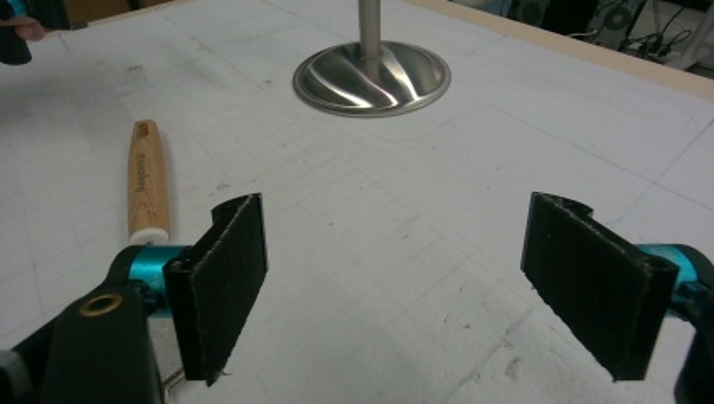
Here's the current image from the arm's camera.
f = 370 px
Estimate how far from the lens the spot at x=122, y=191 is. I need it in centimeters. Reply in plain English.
Depth: 25.1 cm.

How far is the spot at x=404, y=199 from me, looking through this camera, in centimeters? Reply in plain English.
Roughly 23.1 cm from the viewpoint.

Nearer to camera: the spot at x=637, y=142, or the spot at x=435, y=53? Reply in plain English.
The spot at x=637, y=142, it seems.

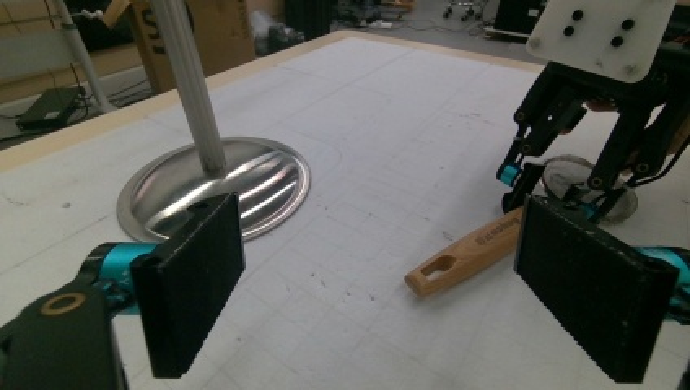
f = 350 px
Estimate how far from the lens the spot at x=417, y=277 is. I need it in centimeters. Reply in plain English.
Depth: 20.0 cm.

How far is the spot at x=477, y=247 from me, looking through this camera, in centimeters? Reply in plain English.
Roughly 21.1 cm from the viewpoint.

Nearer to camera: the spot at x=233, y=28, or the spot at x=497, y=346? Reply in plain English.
The spot at x=497, y=346, it seems.

